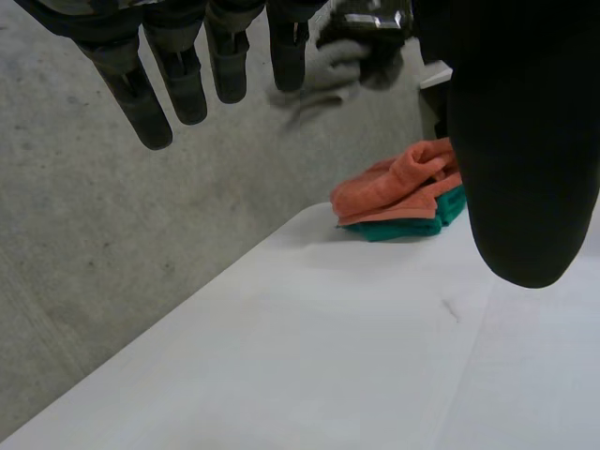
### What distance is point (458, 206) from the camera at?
Around 59.6 cm.

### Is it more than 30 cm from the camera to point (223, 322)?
Yes

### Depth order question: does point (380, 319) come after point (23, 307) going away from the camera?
No

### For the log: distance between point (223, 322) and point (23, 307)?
approx 28.6 cm

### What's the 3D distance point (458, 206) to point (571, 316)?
Just about 29.2 cm.

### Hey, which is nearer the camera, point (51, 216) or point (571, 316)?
Point (571, 316) is closer to the camera.

